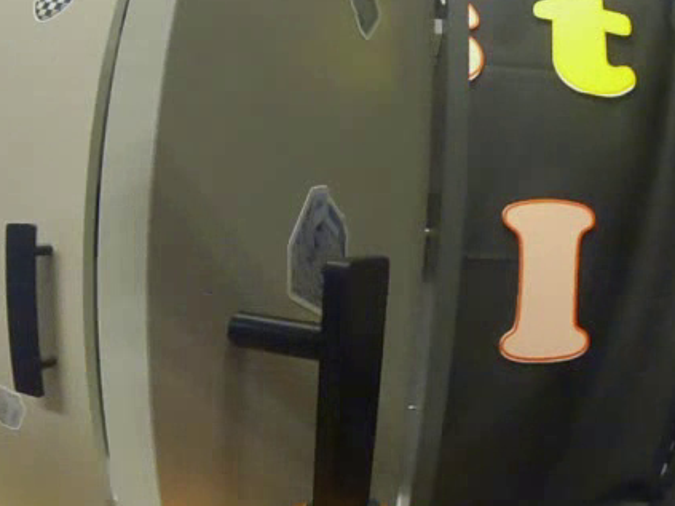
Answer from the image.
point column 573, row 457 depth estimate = 74.4 cm
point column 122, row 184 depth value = 10.9 cm
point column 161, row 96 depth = 10.7 cm
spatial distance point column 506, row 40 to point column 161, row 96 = 85.5 cm
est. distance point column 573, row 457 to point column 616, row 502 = 14.5 cm
